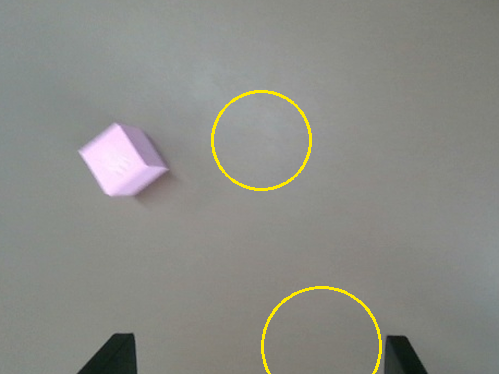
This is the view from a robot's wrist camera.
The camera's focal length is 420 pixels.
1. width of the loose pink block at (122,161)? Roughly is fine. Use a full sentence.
The real-world width of the loose pink block at (122,161) is close to 8 centimeters.
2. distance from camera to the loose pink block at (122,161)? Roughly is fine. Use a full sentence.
From the look of it, the loose pink block at (122,161) is 49 centimeters from the camera.
